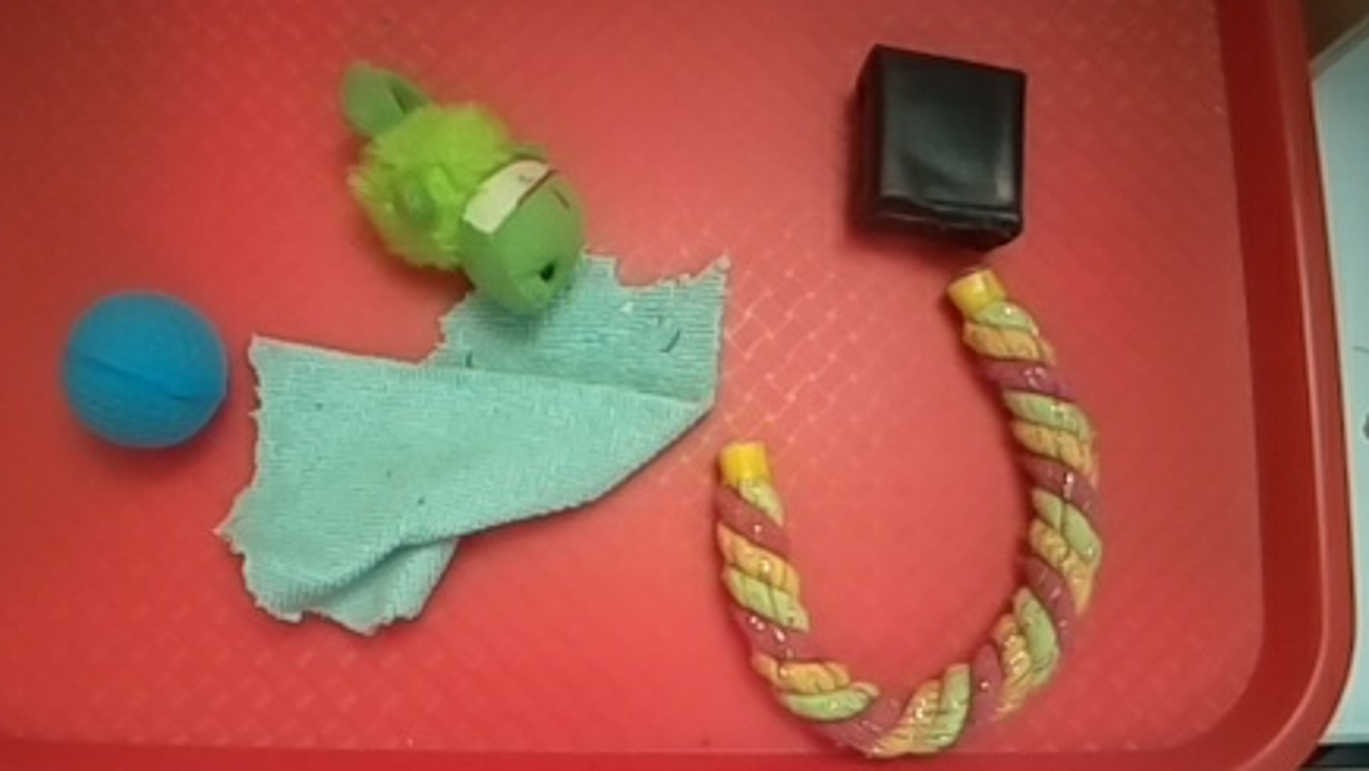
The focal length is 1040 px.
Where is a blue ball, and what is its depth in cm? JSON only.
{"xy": [149, 369], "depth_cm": 25.0}
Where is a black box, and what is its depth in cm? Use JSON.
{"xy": [942, 143], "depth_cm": 26.3}
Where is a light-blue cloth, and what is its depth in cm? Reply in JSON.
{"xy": [479, 435], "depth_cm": 26.4}
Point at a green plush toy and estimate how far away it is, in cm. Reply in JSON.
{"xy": [461, 193], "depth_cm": 24.8}
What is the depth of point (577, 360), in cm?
27.1
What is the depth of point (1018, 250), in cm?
28.2
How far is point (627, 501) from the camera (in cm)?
27.2
